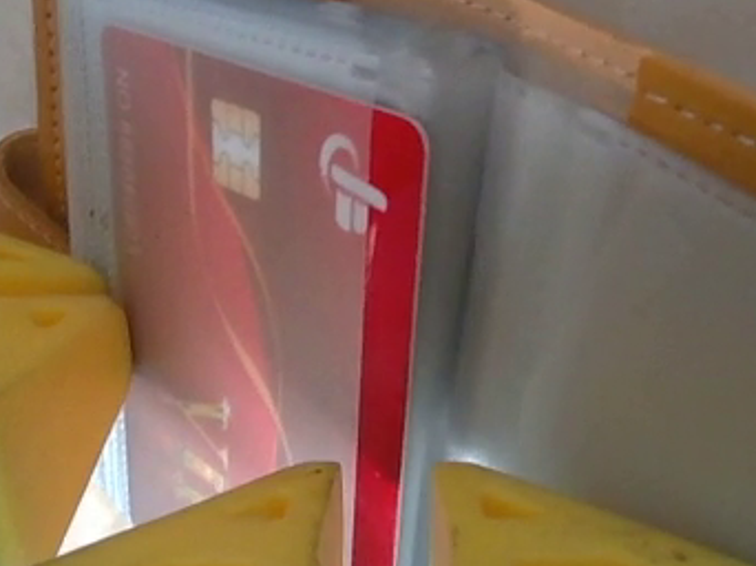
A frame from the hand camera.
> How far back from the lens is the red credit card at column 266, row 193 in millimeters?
About 101 millimetres.
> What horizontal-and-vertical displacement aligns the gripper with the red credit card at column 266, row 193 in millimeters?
Left: 14 millimetres / up: 27 millimetres.
